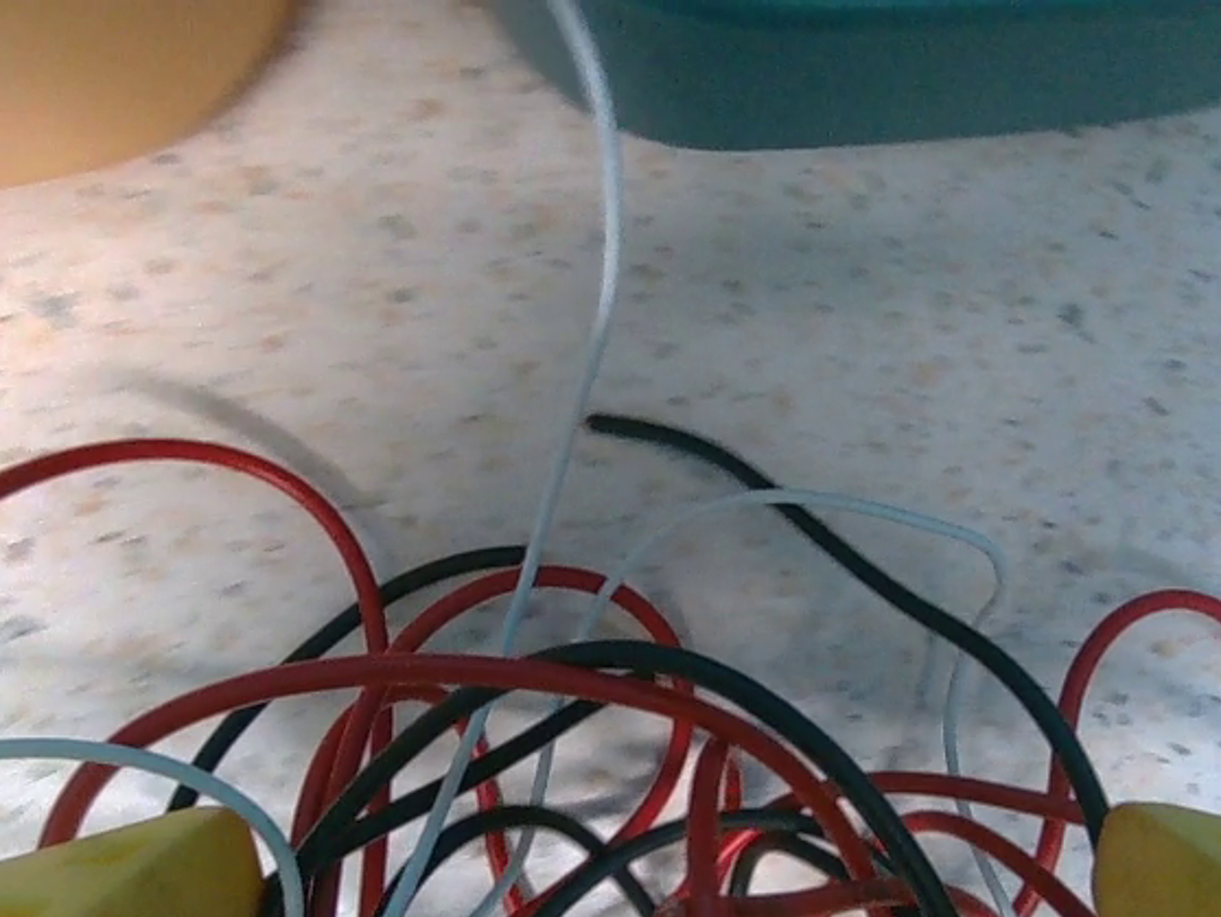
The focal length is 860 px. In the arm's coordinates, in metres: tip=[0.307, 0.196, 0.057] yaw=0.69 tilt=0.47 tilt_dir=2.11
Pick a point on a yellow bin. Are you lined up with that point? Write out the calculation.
Yellow bin: at (75, 86)
Going straight down, the gripper lands at: (655, 754)
Offset right in the picture ~ -0.070 m
Offset up in the picture ~ 0.089 m
Picture right, in the arm's axes = (cos(yaw), sin(yaw)) = (cos(0.69), sin(0.69)) = (0.771, 0.637)
Picture up, in the arm's axes = (-sin(yaw), cos(yaw)) = (-0.637, 0.771)
Move = offset right * picture right + offset up * picture up = -0.070 * (0.771, 0.637) + 0.089 * (-0.637, 0.771) = (-0.111, 0.024) m
Target = tip + move = (0.307, 0.196) + (-0.111, 0.024) = (0.196, 0.220) m
Length of the move = sqrt((-0.111)**2 + 0.024**2) = 0.114 m
Lined up (within 0.02 m)? 0.114 >= 0.02, so no
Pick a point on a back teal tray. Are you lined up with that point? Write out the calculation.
Back teal tray: at (712, 75)
Going straight down, the gripper lands at: (655, 754)
Offset right in the picture ~ 0.005 m
Offset up in the picture ~ 0.085 m
Picture right, in the arm's axes = (cos(yaw), sin(yaw)) = (cos(0.69), sin(0.69)) = (0.771, 0.637)
Picture up, in the arm's axes = (-sin(yaw), cos(yaw)) = (-0.637, 0.771)
Move = offset right * picture right + offset up * picture up = 0.005 * (0.771, 0.637) + 0.085 * (-0.637, 0.771) = (-0.050, 0.069) m
Target = tip + move = (0.307, 0.196) + (-0.050, 0.069) = (0.257, 0.265) m
Length of the move = sqrt((-0.050)**2 + 0.069**2) = 0.085 m
Lined up (within 0.02 m)? 0.085 >= 0.02, so no
